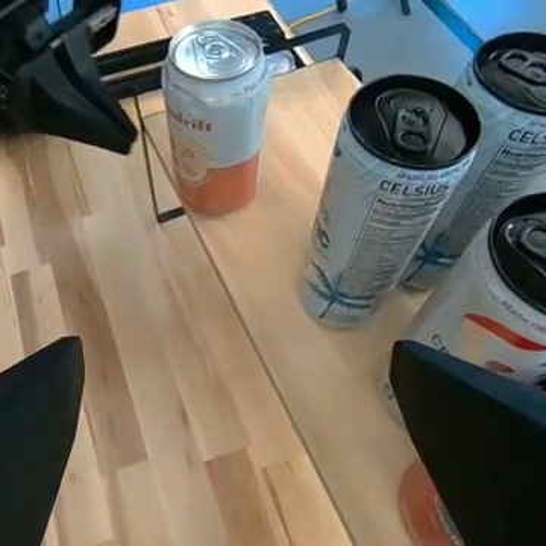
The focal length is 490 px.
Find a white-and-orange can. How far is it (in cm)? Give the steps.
Position in the image: (216, 67)
Endpoints: (168, 123), (265, 111)
Size in pixels = sqrt((265 - 168)^2 + (123 - 111)^2) = 98 px
Real size ≈ 6.1 cm
Distance = focal length * real size / size in pixels = 490 * 6.1 / 98 = 30.5 cm
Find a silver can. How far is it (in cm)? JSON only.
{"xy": [408, 135], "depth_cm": 20.2}
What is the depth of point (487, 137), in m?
0.22
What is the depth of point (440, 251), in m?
0.30
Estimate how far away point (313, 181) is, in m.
0.39
